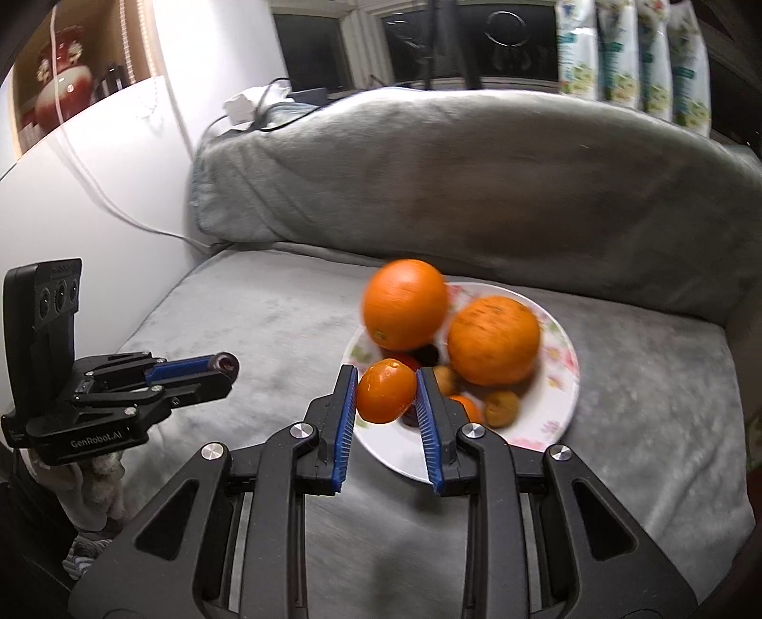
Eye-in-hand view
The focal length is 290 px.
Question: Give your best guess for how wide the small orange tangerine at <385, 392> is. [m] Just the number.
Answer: 0.023

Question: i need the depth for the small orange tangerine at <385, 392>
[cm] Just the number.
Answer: 11.3

